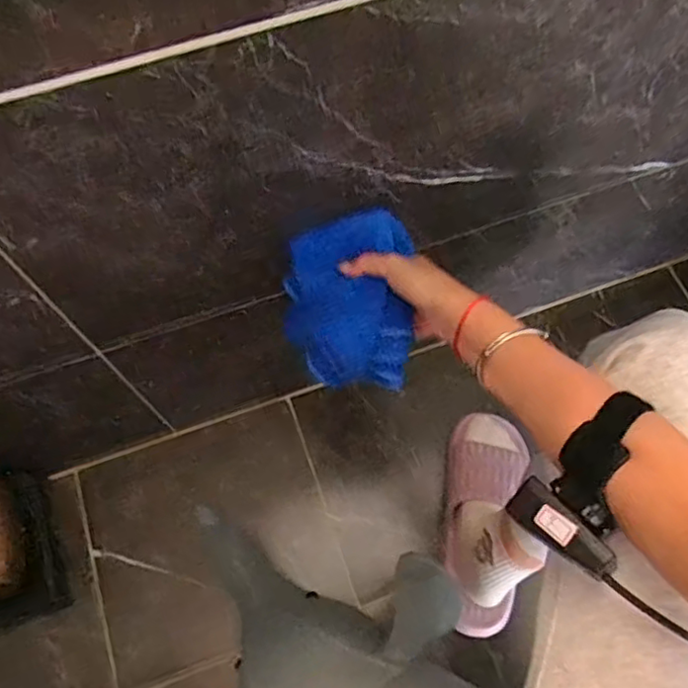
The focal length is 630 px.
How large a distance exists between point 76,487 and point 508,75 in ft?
2.308

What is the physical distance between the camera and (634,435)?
369mm

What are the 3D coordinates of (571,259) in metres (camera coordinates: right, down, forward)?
(0.287, -0.106, 0.796)

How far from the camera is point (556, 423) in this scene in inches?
16.34

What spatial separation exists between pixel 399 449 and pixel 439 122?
19.25 inches

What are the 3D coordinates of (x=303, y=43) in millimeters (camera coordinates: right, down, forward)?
(-24, -182, 384)

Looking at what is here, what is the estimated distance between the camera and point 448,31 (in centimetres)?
41.1

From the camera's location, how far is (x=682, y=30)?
19.49 inches

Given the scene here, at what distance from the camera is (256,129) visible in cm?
43.1

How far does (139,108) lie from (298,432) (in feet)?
1.751

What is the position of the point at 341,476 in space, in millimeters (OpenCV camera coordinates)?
(-3, 176, 835)

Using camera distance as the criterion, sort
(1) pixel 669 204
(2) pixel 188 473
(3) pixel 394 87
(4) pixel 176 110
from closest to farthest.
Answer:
(4) pixel 176 110, (3) pixel 394 87, (1) pixel 669 204, (2) pixel 188 473

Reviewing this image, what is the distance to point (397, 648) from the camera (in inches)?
21.21

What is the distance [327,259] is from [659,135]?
1.161 ft

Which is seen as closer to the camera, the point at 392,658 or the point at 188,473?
the point at 392,658

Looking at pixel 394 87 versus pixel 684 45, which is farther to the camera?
pixel 684 45

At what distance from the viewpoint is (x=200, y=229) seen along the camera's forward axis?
0.510 m

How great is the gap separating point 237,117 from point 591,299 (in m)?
0.656

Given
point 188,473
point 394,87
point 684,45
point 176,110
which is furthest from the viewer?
point 188,473

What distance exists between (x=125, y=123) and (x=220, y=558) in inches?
18.60

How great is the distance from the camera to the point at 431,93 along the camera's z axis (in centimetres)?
46.0

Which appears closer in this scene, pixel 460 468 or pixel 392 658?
pixel 392 658

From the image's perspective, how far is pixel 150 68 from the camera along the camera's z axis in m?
0.366
